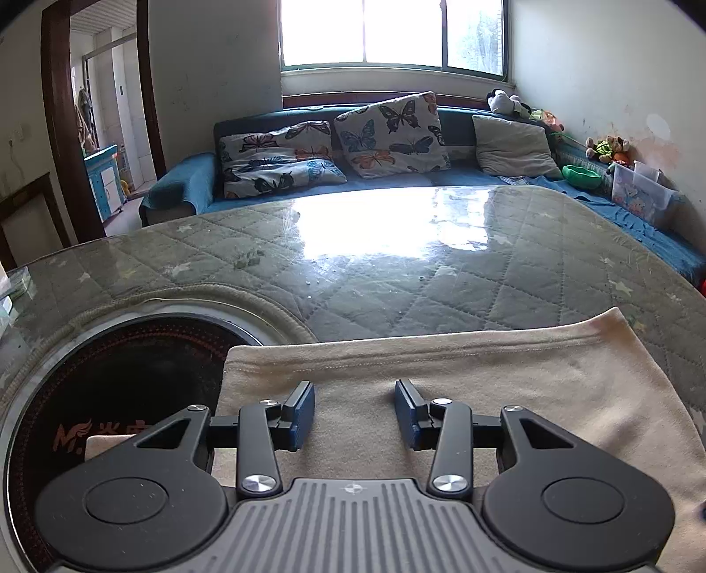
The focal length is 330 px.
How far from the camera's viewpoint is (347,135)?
159.5 cm

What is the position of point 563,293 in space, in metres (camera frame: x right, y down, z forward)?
(0.180, -0.015, 0.240)

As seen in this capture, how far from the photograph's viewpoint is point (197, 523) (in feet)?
0.16

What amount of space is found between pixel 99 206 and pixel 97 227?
1.734 feet

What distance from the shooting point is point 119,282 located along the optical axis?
27.8 cm

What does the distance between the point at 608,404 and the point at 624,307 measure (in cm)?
13.8

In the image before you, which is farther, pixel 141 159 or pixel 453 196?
pixel 141 159

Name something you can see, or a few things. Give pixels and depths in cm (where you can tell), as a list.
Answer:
- blue sofa (399,180)
- cream garment (463,384): 16.8 cm
- glass-topped quilted table (397,273)
- doorway (110,146)
- round dark inset (124,388): 17.7 cm
- plastic box (640,194)

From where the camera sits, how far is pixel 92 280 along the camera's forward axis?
0.29 metres

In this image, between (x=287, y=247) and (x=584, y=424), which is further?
(x=287, y=247)

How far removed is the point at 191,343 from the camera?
211 mm

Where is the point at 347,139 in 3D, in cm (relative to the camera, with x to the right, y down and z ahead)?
(-3.7, -92.8, 160.5)

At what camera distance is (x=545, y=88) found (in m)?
1.85

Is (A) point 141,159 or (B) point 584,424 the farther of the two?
(A) point 141,159

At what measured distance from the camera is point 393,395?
6.50 inches

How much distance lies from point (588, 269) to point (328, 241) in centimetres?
27.0

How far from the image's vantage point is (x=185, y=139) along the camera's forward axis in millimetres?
1544

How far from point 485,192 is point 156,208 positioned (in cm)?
109.2
